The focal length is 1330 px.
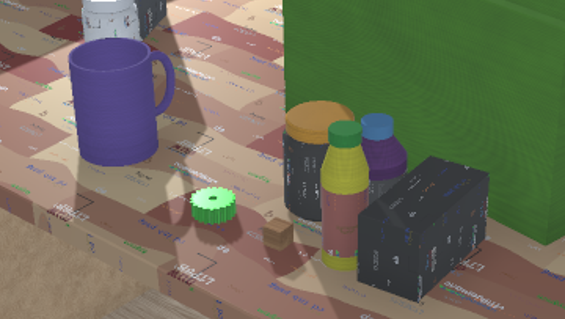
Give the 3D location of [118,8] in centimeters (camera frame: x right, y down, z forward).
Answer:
(-18.2, -16.7, 148.1)

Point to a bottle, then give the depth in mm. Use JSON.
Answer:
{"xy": [342, 195], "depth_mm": 1195}

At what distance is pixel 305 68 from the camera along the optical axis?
1.46 m

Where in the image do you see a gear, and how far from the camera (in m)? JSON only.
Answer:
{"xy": [214, 205], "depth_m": 1.311}

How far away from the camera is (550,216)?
1.25 meters

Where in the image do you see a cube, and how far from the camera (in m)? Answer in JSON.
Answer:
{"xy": [278, 233], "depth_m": 1.258}

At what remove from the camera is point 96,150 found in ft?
4.64

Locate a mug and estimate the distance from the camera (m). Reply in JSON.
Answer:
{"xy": [116, 99], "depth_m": 1.384}

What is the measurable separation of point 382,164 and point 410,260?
10.8cm

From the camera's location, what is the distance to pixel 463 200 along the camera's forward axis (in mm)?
1209

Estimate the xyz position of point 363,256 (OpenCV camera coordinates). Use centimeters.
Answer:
(7.3, 8.8, 120.0)

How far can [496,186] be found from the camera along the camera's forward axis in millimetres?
1289

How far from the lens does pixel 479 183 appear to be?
1.23m

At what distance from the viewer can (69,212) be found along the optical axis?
1.34 m

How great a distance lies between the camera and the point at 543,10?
1507 millimetres
